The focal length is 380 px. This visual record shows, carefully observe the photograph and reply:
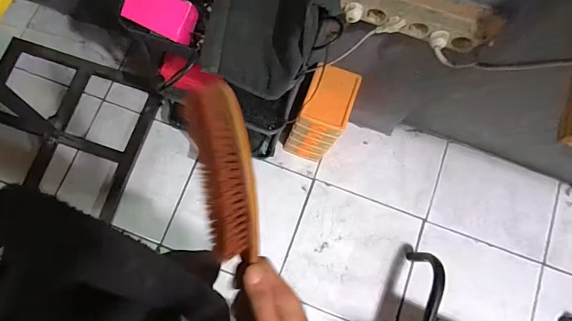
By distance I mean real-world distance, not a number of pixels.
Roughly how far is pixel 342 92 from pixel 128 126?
0.720 m

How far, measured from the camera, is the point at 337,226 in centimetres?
130.3

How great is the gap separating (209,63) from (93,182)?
768 millimetres

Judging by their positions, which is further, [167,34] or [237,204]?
[167,34]

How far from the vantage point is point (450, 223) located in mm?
1354

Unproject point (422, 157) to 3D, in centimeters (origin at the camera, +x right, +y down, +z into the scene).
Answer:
(45.3, -0.7, 140.8)

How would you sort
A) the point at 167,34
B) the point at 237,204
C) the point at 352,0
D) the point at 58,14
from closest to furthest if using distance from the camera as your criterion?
the point at 237,204, the point at 167,34, the point at 352,0, the point at 58,14

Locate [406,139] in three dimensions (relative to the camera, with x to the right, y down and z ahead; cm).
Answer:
(40.2, -6.8, 141.4)

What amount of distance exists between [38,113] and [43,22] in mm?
369

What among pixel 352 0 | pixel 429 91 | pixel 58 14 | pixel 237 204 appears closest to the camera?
pixel 237 204

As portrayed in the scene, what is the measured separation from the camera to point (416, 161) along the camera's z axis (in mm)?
1403

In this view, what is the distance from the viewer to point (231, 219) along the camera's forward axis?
31.8 cm

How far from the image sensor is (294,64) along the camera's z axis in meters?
0.687

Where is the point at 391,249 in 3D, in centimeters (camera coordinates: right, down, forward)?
(33.1, 29.4, 130.7)

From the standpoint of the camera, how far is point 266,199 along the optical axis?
1.259m

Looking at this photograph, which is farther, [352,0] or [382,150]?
[382,150]

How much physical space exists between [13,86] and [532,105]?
1650mm

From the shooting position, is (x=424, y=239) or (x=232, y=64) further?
(x=424, y=239)

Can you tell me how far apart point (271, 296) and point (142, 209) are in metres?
0.998

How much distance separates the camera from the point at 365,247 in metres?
1.298

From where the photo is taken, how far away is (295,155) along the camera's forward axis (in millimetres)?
1332

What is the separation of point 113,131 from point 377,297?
3.391ft

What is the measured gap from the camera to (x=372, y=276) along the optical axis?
1276 mm
